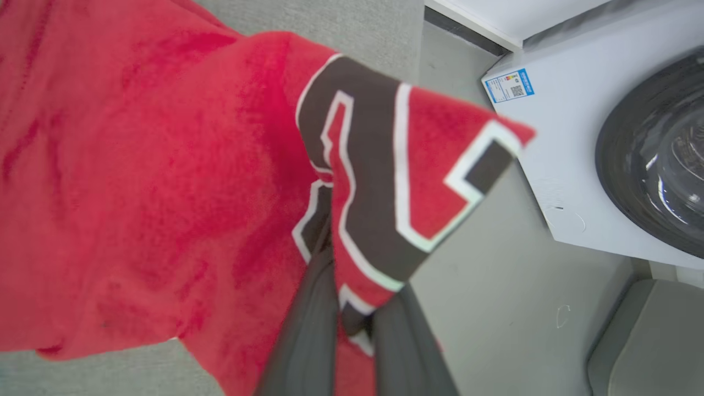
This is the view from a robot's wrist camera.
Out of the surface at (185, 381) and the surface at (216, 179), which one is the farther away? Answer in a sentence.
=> The surface at (185, 381) is more distant.
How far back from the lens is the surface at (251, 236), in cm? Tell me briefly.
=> Maybe 12.8 centimetres.
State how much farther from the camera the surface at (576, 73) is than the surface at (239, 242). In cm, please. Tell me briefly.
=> Estimated 42.9 centimetres.
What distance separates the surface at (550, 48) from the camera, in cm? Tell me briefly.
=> Around 60.1 centimetres.
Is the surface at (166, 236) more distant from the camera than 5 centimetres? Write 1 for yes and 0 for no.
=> 1
